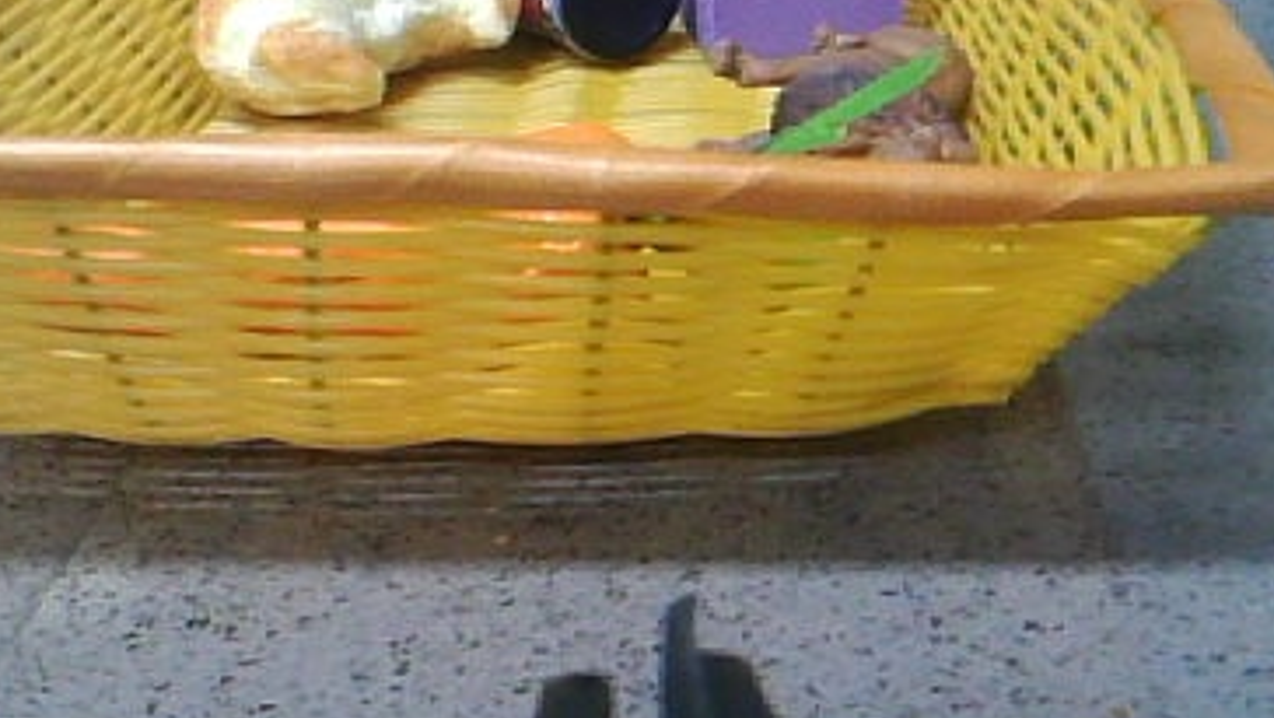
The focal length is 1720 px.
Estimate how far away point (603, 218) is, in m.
0.254
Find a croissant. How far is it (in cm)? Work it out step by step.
Location: (323, 1)
Opposite edges: (197, 10), (516, 10)
Size in the image = 516 - 197 = 319 px
Real size ≈ 9.2 cm
Distance = focal length * real size / size in the image = 1720 * 9.2 / 319 = 49.6 cm
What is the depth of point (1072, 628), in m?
0.273
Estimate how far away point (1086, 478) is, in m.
0.315
